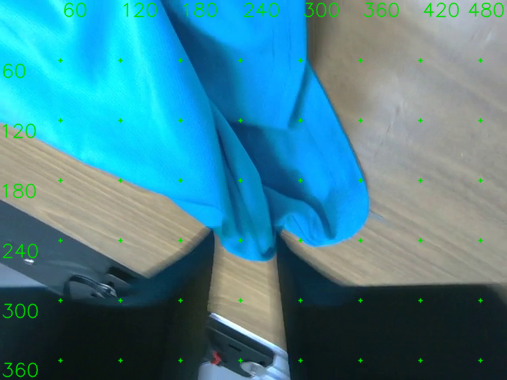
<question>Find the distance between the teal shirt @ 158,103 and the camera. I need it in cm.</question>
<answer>13.3 cm</answer>
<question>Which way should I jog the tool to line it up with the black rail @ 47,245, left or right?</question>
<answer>left</answer>
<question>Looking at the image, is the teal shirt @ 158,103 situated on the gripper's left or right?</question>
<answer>left</answer>
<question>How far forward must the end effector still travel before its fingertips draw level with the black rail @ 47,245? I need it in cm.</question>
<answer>8.2 cm</answer>
